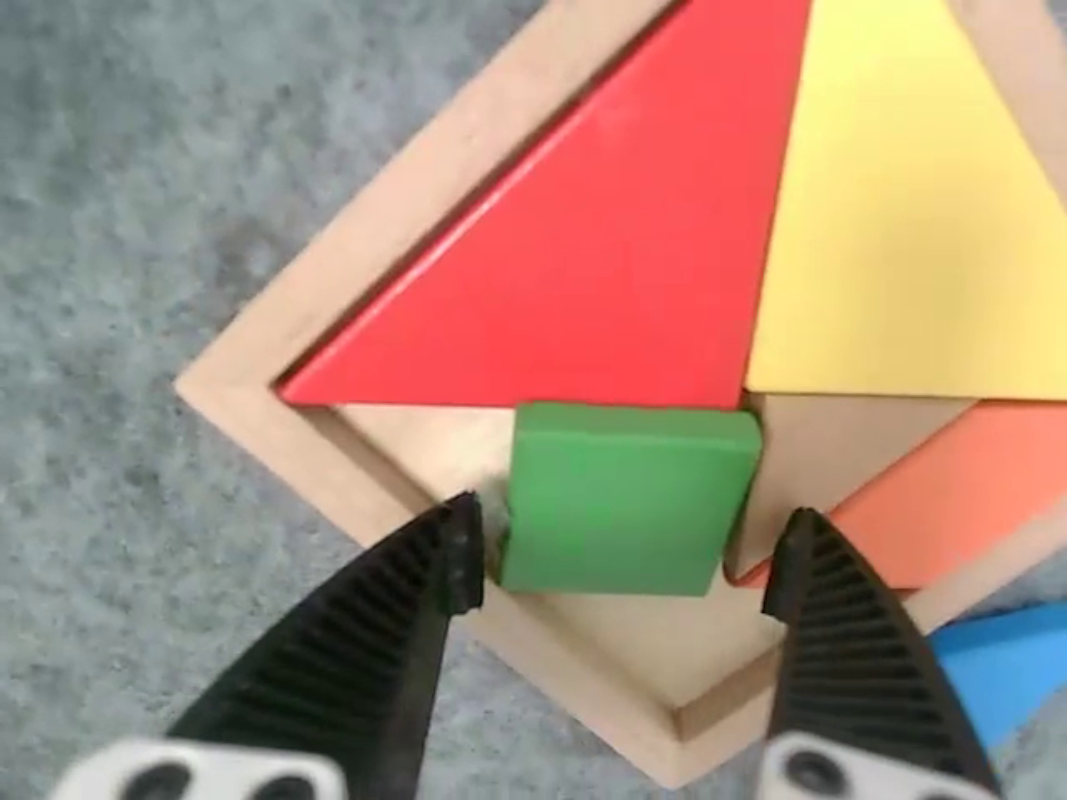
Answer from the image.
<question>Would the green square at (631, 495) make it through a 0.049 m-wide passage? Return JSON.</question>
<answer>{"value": true}</answer>
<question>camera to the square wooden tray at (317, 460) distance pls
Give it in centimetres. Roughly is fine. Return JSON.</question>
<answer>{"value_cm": 12}</answer>
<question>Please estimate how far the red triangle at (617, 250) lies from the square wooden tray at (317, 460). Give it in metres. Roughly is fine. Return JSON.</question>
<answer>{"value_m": 0.06}</answer>
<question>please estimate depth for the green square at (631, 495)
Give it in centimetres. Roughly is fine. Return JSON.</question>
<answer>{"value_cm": 12}</answer>
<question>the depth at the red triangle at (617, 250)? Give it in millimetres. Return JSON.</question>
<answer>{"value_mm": 107}</answer>
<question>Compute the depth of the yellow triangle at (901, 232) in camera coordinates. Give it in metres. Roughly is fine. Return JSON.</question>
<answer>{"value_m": 0.11}</answer>
